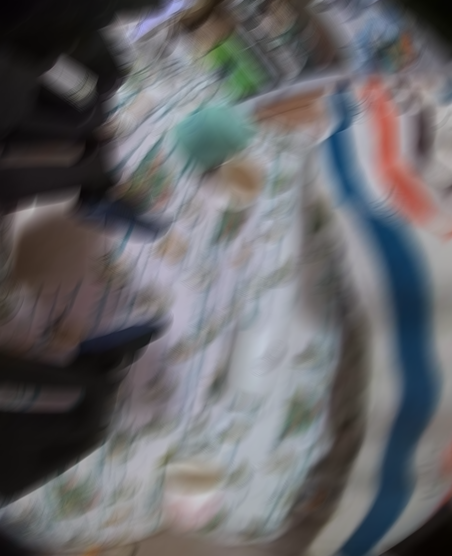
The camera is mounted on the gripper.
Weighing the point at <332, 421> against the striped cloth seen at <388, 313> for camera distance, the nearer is the striped cloth seen at <388, 313>.
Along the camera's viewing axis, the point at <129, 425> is 175 mm out.
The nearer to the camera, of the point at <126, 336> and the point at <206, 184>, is the point at <126, 336>.
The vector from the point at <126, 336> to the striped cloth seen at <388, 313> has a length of 297 mm.
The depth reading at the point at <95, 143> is 62 mm.
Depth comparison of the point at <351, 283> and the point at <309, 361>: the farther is the point at <309, 361>.
